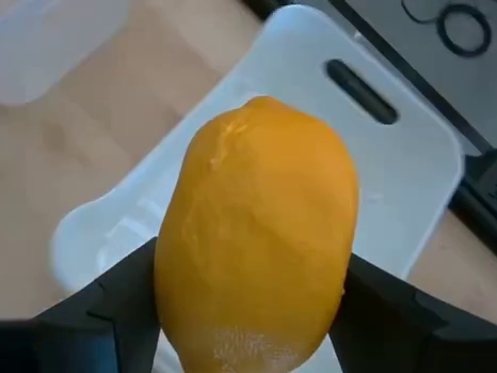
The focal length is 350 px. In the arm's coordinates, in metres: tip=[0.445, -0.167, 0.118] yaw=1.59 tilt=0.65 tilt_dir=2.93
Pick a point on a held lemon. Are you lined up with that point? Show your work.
Held lemon: at (258, 231)
Spot straight below the gripper: (249, 253)
Gap right in the picture ~ -0.008 m (measured parallel to the ground, though from here the point appears right of the landing spot)
Gap up in the picture ~ 0.000 m
Picture right, in the arm's axes = (cos(yaw), sin(yaw)) = (cos(1.59), sin(1.59)) = (-0.019, 1.000)
Picture up, in the arm's axes = (-sin(yaw), cos(yaw)) = (-1.000, -0.019)
Move = gap right * picture right + gap up * picture up = -0.008 * (-0.019, 1.000) + 0.000 * (-1.000, -0.019) = (0.000, -0.008) m
Goal = tip + move = (0.445, -0.167) + (0.000, -0.008) = (0.445, -0.175) m
Length of the move = sqrt(0.000**2 + (-0.008)**2) = 0.008 m
Lined up (within 0.02 m)? 0.008 < 0.02, so yes
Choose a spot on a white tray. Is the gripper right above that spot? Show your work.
White tray: at (396, 160)
Spot straight below the gripper: (249, 253)
Gap right in the picture ~ 0.125 m
Gap up in the picture ~ 0.072 m
Picture right, in the arm's axes = (cos(yaw), sin(yaw)) = (cos(1.59), sin(1.59)) = (-0.019, 1.000)
Picture up, in the arm's axes = (-sin(yaw), cos(yaw)) = (-1.000, -0.019)
Move = gap right * picture right + gap up * picture up = 0.125 * (-0.019, 1.000) + 0.072 * (-1.000, -0.019) = (-0.074, 0.124) m
Goal = tip + move = (0.445, -0.167) + (-0.074, 0.124) = (0.371, -0.043) m
Length of the move = sqrt((-0.074)**2 + 0.124**2) = 0.144 m
Lined up (within 0.02 m)? 0.144 >= 0.02, so no
